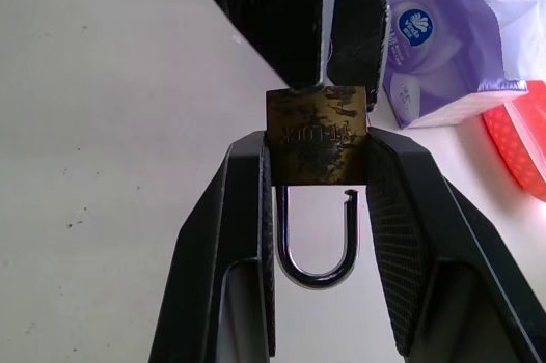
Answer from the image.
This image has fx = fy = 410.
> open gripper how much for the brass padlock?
Approx. 2.3 cm
